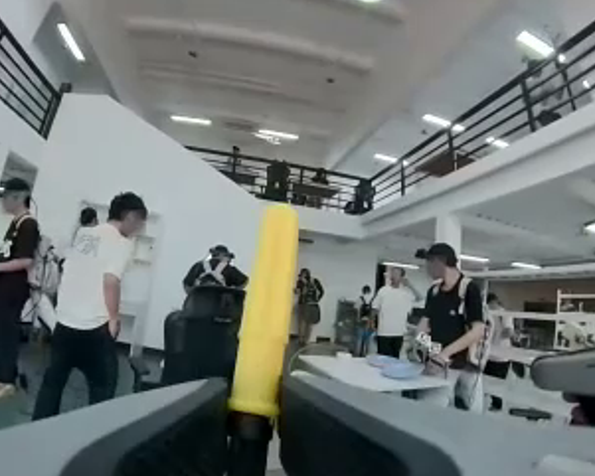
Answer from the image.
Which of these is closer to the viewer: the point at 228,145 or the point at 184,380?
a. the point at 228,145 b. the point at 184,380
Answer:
b
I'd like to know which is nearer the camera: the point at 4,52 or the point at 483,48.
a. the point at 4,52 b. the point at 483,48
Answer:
a
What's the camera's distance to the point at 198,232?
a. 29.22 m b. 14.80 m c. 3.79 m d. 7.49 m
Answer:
c
